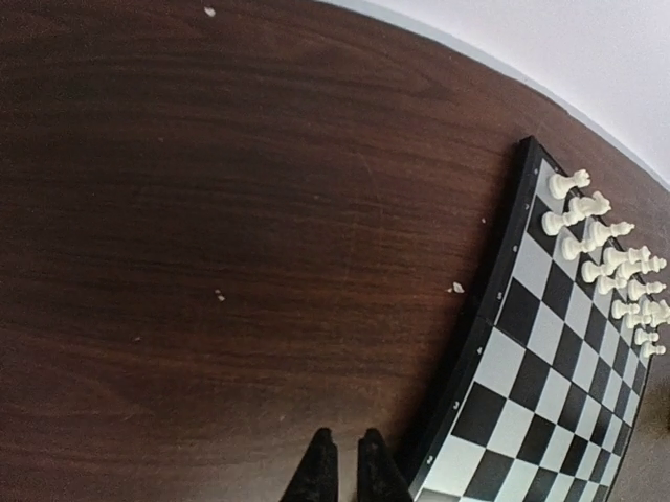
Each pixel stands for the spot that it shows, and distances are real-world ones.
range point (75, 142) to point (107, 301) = 7.7 centimetres
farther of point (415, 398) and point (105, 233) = point (415, 398)
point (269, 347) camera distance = 15.2 centimetres
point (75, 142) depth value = 12.7 centimetres
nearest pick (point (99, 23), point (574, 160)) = point (99, 23)
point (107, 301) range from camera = 12.7 centimetres
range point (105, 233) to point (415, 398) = 17.2 centimetres
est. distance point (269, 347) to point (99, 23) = 20.0 centimetres
